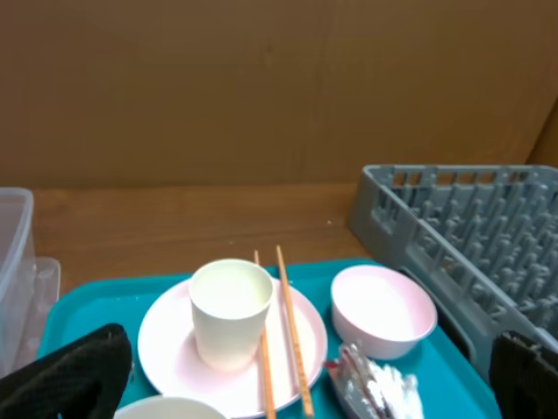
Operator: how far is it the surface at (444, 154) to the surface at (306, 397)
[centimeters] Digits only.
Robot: 68.0
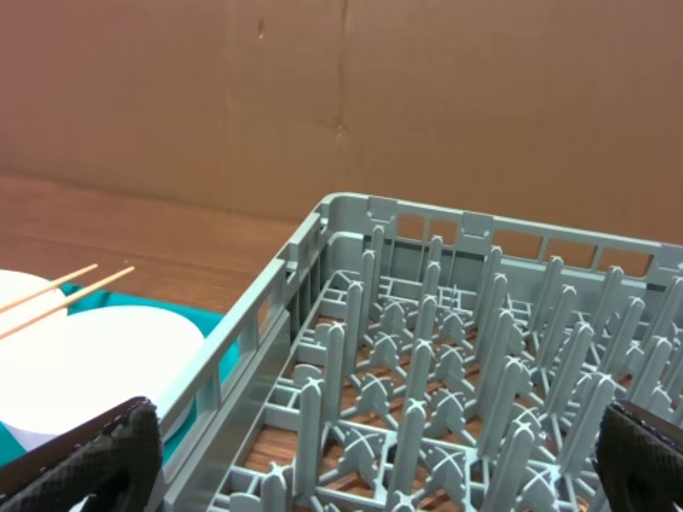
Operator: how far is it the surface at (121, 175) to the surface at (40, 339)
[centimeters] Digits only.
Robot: 42.8
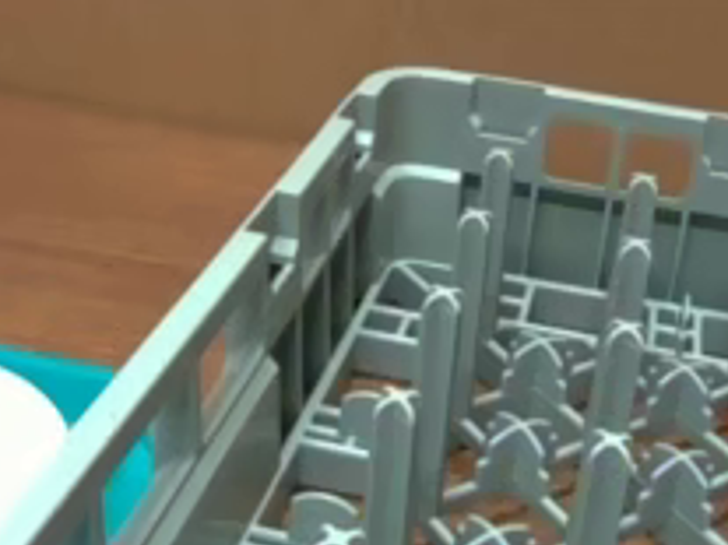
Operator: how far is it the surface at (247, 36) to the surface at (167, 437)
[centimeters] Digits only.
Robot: 37.7
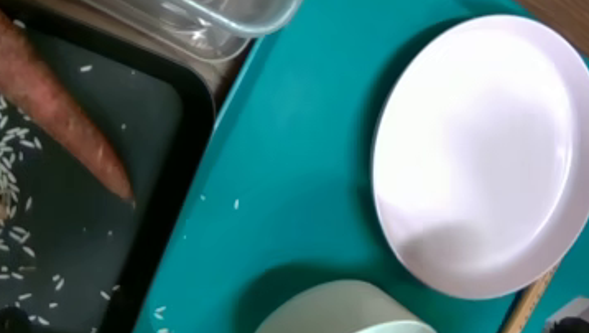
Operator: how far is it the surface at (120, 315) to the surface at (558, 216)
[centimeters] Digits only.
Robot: 30.5
